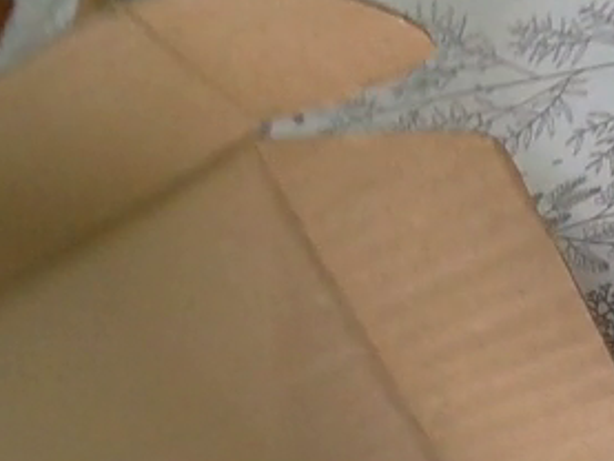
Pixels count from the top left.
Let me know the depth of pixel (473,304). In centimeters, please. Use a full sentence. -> From the viewpoint of this photo, pixel (473,304) is 17.2 centimeters away.
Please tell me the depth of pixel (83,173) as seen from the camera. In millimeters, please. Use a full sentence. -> The distance from the camera to pixel (83,173) is 170 millimeters.
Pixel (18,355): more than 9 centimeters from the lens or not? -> yes
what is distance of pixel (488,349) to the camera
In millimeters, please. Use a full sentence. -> Measured from the camera, pixel (488,349) is 173 millimeters away.
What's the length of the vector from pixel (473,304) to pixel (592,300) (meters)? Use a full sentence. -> The segment joining pixel (473,304) and pixel (592,300) has a length of 0.114 meters.
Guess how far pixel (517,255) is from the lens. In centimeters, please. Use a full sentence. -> Pixel (517,255) appears at a camera distance of 16.8 centimeters.
